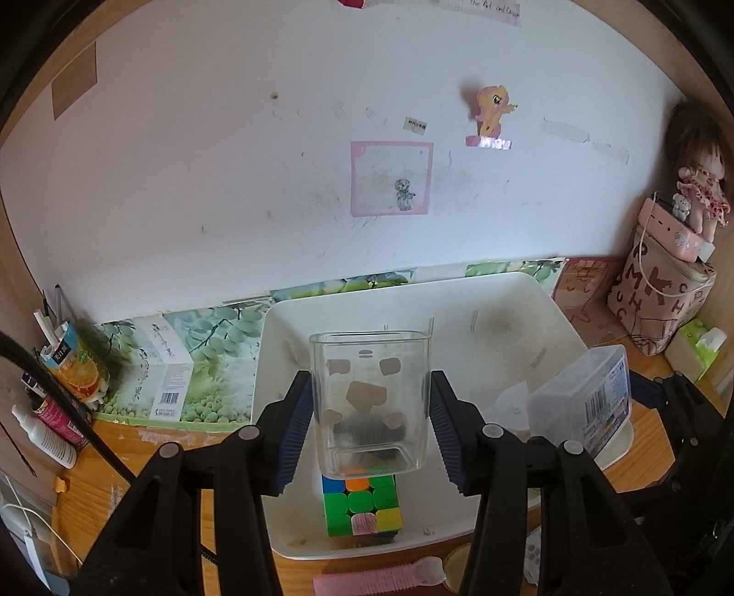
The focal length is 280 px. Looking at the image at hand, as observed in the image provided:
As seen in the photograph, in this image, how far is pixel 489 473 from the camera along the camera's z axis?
0.198 ft

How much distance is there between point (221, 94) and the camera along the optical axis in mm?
155

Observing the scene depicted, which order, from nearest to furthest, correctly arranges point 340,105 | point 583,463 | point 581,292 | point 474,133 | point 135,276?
point 583,463 → point 340,105 → point 474,133 → point 135,276 → point 581,292

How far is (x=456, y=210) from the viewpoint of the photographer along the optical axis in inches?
10.10

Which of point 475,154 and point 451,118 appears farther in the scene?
point 475,154

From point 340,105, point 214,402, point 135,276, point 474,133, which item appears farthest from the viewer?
point 214,402

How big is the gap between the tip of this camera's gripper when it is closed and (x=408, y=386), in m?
0.021

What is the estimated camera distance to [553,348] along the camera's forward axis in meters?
0.265

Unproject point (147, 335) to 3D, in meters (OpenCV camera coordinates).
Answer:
(-0.306, 0.040, 0.303)

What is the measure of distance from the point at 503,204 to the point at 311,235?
0.645 feet

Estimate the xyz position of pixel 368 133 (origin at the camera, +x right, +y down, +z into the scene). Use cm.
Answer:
(0.0, -14.2, 20.1)

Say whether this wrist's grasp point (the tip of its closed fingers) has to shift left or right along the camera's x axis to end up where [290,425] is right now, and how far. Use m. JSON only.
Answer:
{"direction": "left", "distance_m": 0.024}

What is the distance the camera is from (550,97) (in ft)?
0.574

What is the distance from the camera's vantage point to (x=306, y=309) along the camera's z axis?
11.88 inches

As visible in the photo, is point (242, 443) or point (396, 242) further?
point (396, 242)

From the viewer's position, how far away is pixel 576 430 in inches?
4.10

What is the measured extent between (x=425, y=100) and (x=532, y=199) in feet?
0.518

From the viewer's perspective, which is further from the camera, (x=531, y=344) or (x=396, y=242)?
(x=531, y=344)

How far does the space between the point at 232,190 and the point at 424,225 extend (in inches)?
7.22

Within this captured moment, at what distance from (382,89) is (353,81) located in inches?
0.97

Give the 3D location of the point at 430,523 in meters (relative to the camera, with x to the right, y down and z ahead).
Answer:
(0.055, 0.193, 0.192)

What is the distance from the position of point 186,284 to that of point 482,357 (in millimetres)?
360

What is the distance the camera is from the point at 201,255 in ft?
0.812

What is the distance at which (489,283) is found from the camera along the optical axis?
31.1 centimetres

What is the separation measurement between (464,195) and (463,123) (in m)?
0.071

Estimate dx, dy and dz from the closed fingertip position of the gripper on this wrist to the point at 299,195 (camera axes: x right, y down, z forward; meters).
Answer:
(-0.060, -0.132, 0.098)

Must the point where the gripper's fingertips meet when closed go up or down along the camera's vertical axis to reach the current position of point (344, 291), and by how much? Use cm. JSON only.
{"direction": "up", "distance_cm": 5.1}
